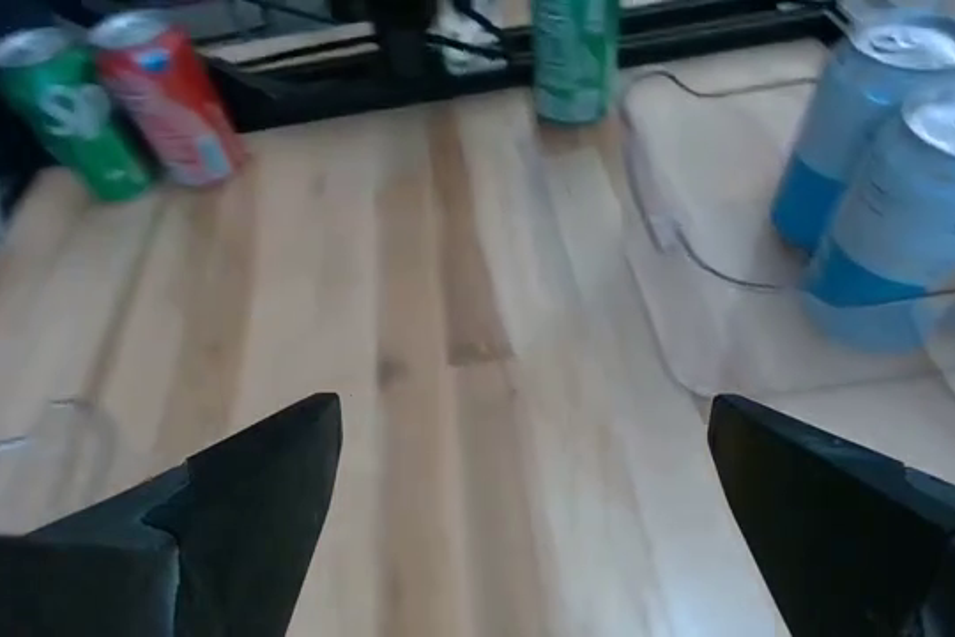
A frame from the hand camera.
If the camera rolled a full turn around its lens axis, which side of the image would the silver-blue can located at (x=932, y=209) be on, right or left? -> right
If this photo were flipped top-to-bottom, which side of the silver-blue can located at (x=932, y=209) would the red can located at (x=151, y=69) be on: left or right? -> left
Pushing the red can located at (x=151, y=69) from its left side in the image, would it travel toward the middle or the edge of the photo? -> the middle
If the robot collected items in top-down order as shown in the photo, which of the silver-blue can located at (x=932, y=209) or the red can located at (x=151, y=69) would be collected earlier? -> the red can
